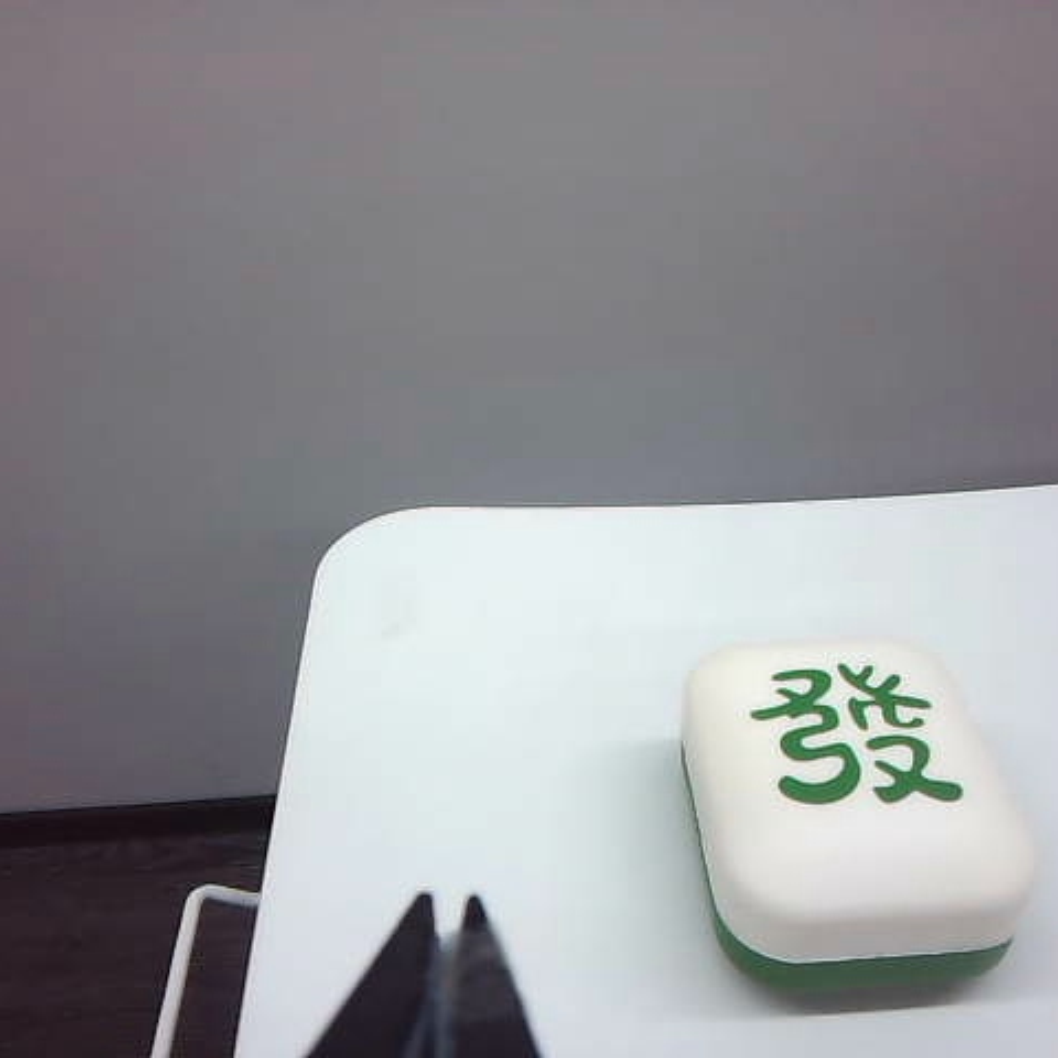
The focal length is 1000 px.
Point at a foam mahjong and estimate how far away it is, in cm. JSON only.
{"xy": [854, 810], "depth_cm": 26.4}
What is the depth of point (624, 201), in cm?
72.1
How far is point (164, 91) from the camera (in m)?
0.66
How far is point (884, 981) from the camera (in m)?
0.28
